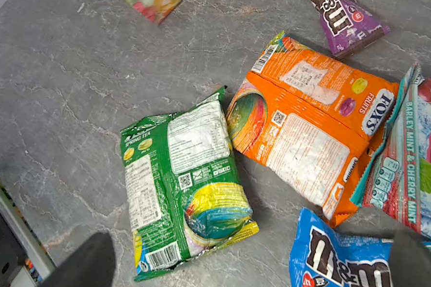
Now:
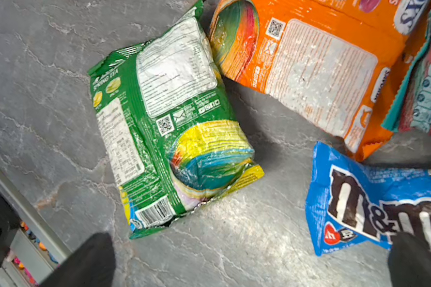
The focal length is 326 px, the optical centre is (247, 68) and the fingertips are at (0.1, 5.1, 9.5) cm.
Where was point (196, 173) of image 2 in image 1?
[205, 224]
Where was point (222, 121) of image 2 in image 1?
[230, 183]
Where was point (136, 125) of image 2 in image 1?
[161, 178]
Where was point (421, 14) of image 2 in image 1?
[380, 122]
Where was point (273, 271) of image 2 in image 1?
out of view
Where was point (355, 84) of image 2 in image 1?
[332, 167]
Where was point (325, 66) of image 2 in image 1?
[312, 150]
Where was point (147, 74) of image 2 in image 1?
[176, 139]
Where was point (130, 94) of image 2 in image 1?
[159, 152]
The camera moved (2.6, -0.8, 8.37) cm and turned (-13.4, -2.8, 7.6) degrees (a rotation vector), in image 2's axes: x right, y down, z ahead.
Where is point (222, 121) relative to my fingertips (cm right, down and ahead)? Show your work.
In image 1: (230, 183)
Lens distortion: small
With the camera's turn undone = (230, 183) rotated by (13.4, 2.8, -7.6) degrees = (256, 103)
Parallax in x = 256 - 222 = 34 px
Pixels from centre = 256 - 247 = 9 px
Depth = (focal length * move right - pixels from centre * move ahead) / parallax = (326 * 2.6 - 9 * 8.37) / 34 = (847.6 - 75.33) / 34 = 772.27 / 34 = 22.7 cm
Right of the camera: about -1.8 cm
Down from the camera: about 3.5 cm
Offset = (right, down, depth) - fingertips = (-1.8, 3.5, 22.7) - (0.1, 5.1, 9.5) = (-1.9, -1.6, 13.2) cm
Is that point where the fingertips would close? no
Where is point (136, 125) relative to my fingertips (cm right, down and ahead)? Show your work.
In image 1: (161, 178)
Lens distortion: small
With the camera's turn undone = (161, 178) rotated by (13.4, 2.8, -7.6) degrees = (191, 106)
Parallax in x = 191 - 136 = 55 px
Pixels from centre = 191 - 247 = -56 px
Depth = (focal length * move right - pixels from centre * move ahead) / parallax = (326 * 2.6 - (-56) * 8.37) / 55 = (847.6 - (-468.72)) / 55 = 1316.32 / 55 = 23.9 cm
Right of the camera: about -8.2 cm
Down from the camera: about 3.9 cm
Offset = (right, down, depth) - fingertips = (-8.2, 3.9, 23.9) - (0.1, 5.1, 9.5) = (-8.3, -1.2, 14.4) cm
Is that point where the fingertips would close? no
